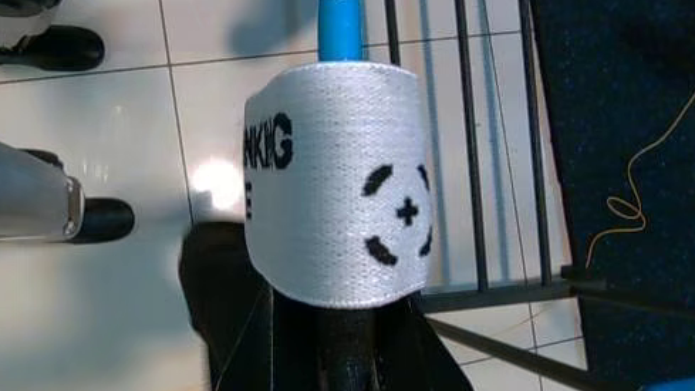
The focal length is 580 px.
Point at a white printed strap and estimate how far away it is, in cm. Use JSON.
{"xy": [340, 229], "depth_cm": 7.3}
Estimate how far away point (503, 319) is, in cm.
87.2
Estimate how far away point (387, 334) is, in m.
0.077
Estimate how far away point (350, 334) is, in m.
0.075
